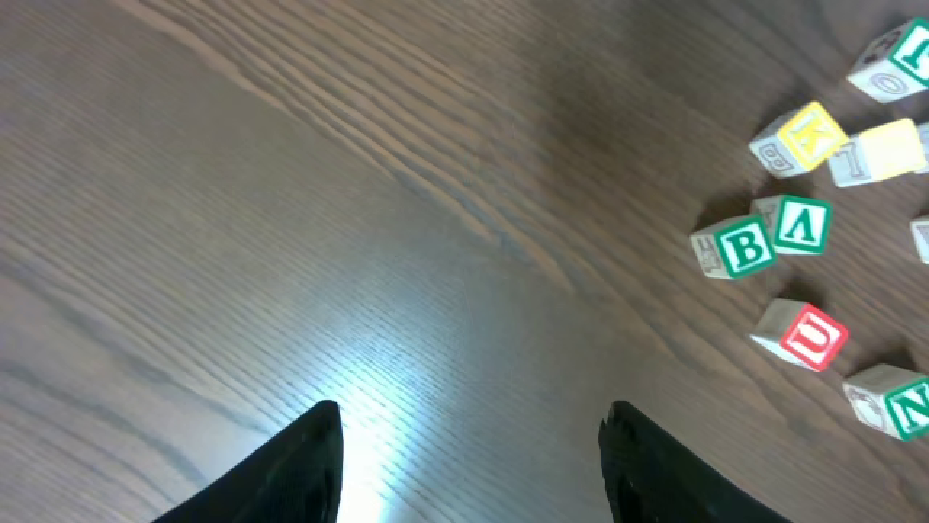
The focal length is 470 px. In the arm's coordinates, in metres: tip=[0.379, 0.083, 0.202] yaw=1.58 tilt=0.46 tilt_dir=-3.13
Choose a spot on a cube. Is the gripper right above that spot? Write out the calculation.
Cube: pixel (801, 138)
Going straight down, the gripper lands at: (467, 317)
Offset right in the picture ≈ 0.192 m
Offset up in the picture ≈ 0.107 m
Picture right, in the arm's axes = (cos(yaw), sin(yaw)) = (cos(1.58), sin(1.58)) = (-0.009, 1.000)
Picture up, in the arm's axes = (-sin(yaw), cos(yaw)) = (-1.000, -0.009)
Move = offset right × picture right + offset up × picture up = 0.192 × (-0.009, 1.000) + 0.107 × (-1.000, -0.009) = (-0.109, 0.191) m
Target = tip + move = (0.379, 0.083) + (-0.109, 0.191) = (0.270, 0.274) m
Length of the move = √((-0.109)² + 0.191²) = 0.220 m
Lined up (within 0.02 m)? 0.220 ≥ 0.02, so no
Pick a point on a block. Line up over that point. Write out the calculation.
Block: pixel (799, 331)
Going straight down, the gripper lands at: (467, 317)
Offset right in the picture ≈ 0.192 m
Offset up in the picture ≈ -0.004 m
Picture right, in the arm's axes = (cos(yaw), sin(yaw)) = (cos(1.58), sin(1.58)) = (-0.009, 1.000)
Picture up, in the arm's axes = (-sin(yaw), cos(yaw)) = (-1.000, -0.009)
Move = offset right × picture right + offset up × picture up = 0.192 × (-0.009, 1.000) + (-0.004) × (-1.000, -0.009) = (0.002, 0.192) m
Target = tip + move = (0.379, 0.083) + (0.002, 0.192) = (0.381, 0.275) m
Length of the move = √(0.002² + 0.192²) = 0.192 m
Lined up already (within 0.02 m)? 0.192 ≥ 0.02, so no
